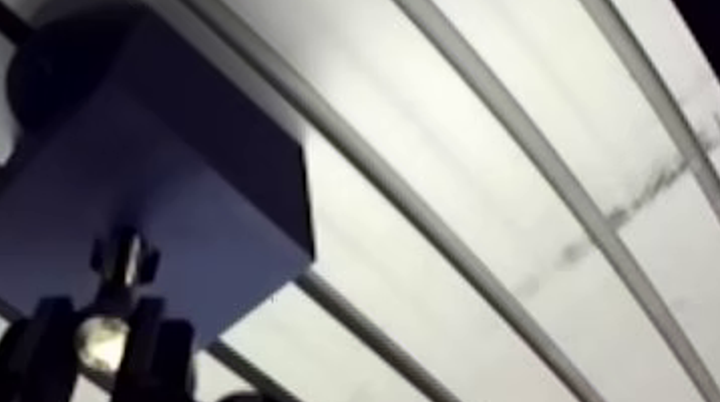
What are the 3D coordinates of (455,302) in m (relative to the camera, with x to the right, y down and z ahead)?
(0.039, 0.041, 0.310)

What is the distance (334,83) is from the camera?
0.850ft

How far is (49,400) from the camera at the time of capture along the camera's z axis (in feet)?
0.46

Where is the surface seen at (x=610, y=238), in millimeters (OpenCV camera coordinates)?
(105, 14, 311)

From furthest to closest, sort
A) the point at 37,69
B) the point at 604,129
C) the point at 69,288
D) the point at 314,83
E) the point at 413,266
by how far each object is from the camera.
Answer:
the point at 413,266 → the point at 604,129 → the point at 314,83 → the point at 37,69 → the point at 69,288

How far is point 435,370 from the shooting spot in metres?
0.33

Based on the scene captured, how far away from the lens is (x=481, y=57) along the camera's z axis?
0.26 metres

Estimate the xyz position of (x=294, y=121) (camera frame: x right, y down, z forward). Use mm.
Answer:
(-22, -27, 265)

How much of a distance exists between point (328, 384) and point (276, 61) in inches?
5.62

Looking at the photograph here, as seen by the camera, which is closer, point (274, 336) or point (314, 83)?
point (314, 83)

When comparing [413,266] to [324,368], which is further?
[324,368]

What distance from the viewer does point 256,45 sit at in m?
0.26

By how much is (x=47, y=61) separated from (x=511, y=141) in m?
0.16

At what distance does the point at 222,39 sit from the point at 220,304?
0.300ft

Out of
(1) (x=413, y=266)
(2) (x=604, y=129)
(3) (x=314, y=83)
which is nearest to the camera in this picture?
(3) (x=314, y=83)

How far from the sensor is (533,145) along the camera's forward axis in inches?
11.27

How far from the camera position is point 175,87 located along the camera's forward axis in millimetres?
208

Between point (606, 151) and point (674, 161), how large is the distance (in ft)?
0.10

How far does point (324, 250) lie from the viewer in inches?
11.45

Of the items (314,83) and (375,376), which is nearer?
(314,83)

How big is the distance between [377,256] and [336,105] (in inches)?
2.52

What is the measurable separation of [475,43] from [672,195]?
0.11 metres

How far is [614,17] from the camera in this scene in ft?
0.87
